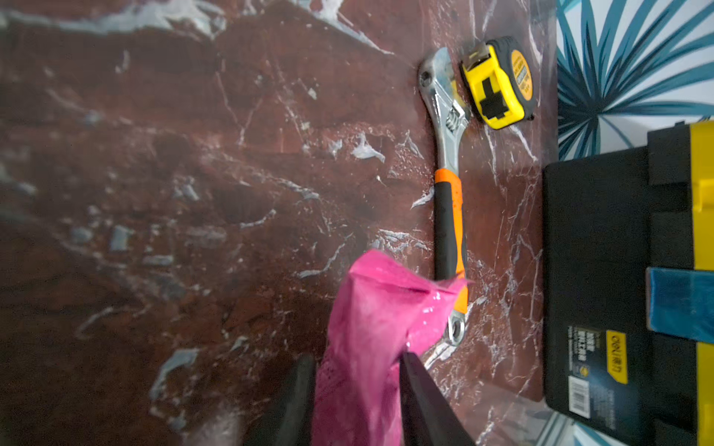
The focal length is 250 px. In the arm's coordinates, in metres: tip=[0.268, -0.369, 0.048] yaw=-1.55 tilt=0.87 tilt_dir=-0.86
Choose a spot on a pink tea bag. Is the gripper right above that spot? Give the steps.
Pink tea bag: pixel (392, 309)
Spot straight below the gripper: (356, 363)
Error right in the image ≈ 0.003 m
Error up in the image ≈ 0.022 m
Image right, in the arm's axes = (cos(yaw), sin(yaw)) = (cos(-1.55), sin(-1.55)) = (0.021, -1.000)
Image up, in the arm's axes = (-sin(yaw), cos(yaw)) = (1.000, 0.021)
Move = error right * image right + error up * image up = 0.003 * (0.021, -1.000) + 0.022 * (1.000, 0.021) = (0.022, -0.003) m
Goal = tip + move = (0.268, -0.369) + (0.022, -0.003) = (0.290, -0.372) m
Distance to move = sqrt(0.022^2 + (-0.003)^2) = 0.022 m
Lined up (within 0.02 m)? 0.022 >= 0.02, so no
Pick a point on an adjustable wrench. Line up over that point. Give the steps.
Adjustable wrench: pixel (450, 112)
Spot straight below the gripper: (356, 363)
Error right in the image ≈ 0.109 m
Error up in the image ≈ 0.130 m
Image right, in the arm's axes = (cos(yaw), sin(yaw)) = (cos(-1.55), sin(-1.55)) = (0.021, -1.000)
Image up, in the arm's axes = (-sin(yaw), cos(yaw)) = (1.000, 0.021)
Move = error right * image right + error up * image up = 0.109 * (0.021, -1.000) + 0.130 * (1.000, 0.021) = (0.132, -0.106) m
Goal = tip + move = (0.268, -0.369) + (0.132, -0.106) = (0.400, -0.475) m
Distance to move = sqrt(0.132^2 + (-0.106)^2) = 0.169 m
Already lined up (within 0.02 m)? 0.169 >= 0.02, so no
